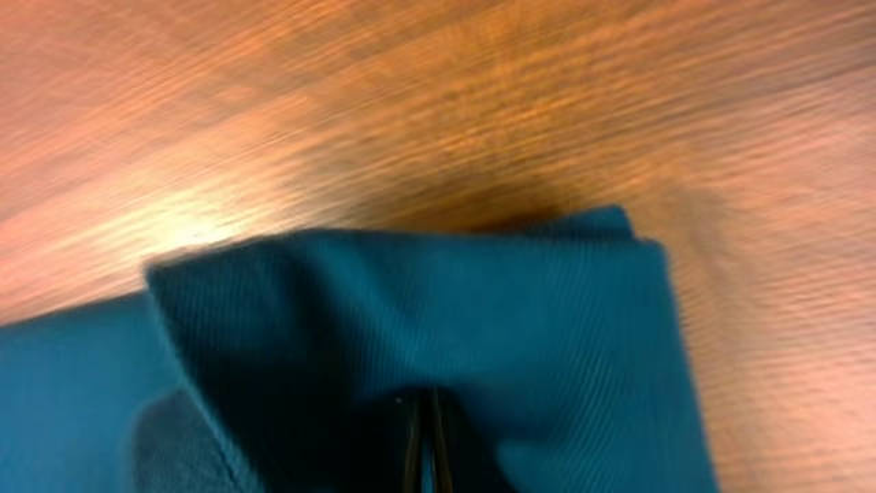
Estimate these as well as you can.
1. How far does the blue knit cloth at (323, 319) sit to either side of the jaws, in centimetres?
Maybe 3 cm to the left.
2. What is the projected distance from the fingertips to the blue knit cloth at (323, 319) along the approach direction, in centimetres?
3 cm.
